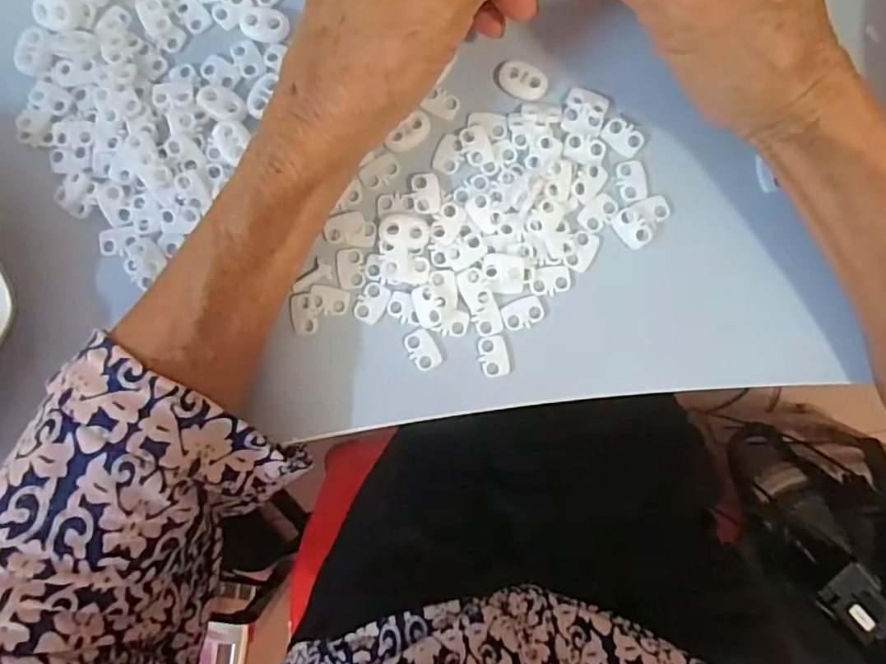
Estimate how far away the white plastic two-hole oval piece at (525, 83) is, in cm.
26.8
